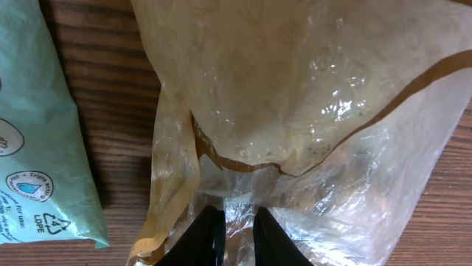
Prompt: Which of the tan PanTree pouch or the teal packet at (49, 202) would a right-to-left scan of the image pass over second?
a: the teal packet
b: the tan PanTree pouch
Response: a

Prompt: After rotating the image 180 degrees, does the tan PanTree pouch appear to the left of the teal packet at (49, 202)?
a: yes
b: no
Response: a

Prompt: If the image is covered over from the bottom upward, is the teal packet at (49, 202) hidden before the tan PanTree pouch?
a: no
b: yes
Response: b

